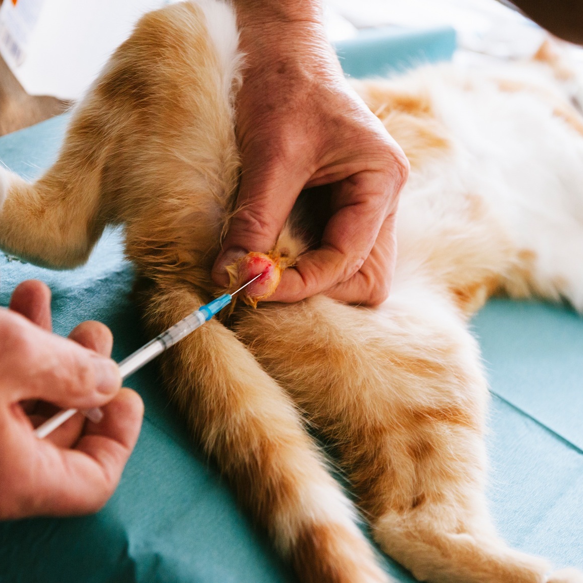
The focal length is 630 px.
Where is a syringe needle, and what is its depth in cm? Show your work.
Location: (150, 353)
Opposite edges: (37, 436), (260, 273)
Size in the image = sqrt((260 - 37)^2 + (436 - 273)^2) = 276 px
Actual size ≈ 12.5 cm
Distance = focal length * actual size / size in the image = 630 * 12.5 / 276 = 28.5 cm
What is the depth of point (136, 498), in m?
0.260
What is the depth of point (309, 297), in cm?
35.0
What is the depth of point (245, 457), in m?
0.275
